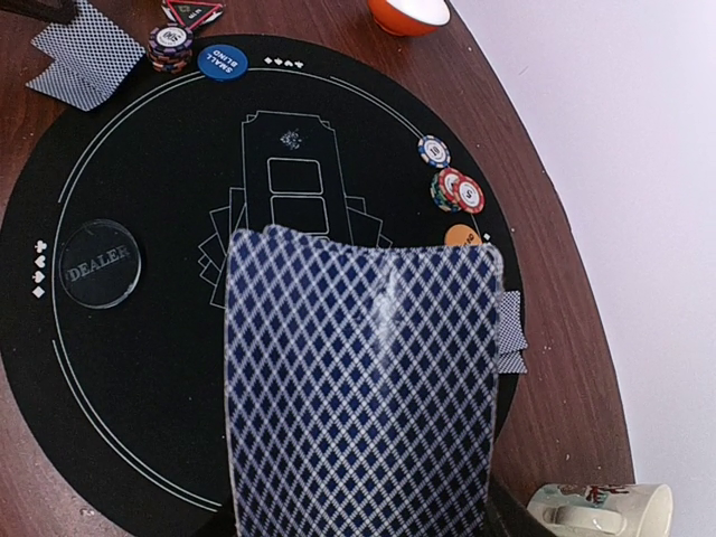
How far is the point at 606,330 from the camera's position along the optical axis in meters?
0.463

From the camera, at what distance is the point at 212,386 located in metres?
0.233

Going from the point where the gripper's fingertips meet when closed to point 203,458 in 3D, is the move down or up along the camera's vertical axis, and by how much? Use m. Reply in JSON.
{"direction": "down", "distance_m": 0.073}

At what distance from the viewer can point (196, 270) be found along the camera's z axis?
25.1 cm

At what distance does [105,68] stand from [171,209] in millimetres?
135

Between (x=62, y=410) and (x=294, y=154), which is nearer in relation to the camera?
(x=62, y=410)

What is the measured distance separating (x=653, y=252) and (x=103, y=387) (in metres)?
0.587

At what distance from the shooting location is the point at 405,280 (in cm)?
6.9

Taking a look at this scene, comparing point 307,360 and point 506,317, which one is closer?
point 307,360

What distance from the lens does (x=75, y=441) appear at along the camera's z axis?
0.587 ft

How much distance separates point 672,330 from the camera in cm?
37.9

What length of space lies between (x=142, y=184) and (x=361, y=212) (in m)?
0.183

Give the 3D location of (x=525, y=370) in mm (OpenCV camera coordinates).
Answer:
(164, 106, 349)

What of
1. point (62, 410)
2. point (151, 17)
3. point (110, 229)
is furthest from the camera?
point (151, 17)

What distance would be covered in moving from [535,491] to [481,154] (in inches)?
15.47

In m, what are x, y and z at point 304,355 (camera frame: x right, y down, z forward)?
(-0.010, 0.015, 0.064)

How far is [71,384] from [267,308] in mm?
225

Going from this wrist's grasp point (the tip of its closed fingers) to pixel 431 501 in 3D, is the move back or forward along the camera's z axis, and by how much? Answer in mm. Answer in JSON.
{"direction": "back", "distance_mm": 29}

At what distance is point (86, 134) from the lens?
0.768ft

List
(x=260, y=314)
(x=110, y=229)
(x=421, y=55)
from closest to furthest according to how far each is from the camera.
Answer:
(x=260, y=314)
(x=110, y=229)
(x=421, y=55)

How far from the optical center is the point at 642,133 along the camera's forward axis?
14.72 inches

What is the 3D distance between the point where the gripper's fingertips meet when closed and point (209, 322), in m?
0.187

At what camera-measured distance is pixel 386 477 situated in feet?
0.205

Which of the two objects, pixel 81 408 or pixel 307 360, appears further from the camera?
pixel 81 408

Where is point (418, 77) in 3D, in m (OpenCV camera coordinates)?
(0.069, -0.232, 0.427)

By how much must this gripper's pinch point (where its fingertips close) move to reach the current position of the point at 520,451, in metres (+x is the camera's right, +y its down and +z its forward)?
(0.160, 0.136, 0.243)

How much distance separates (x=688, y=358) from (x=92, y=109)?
709mm
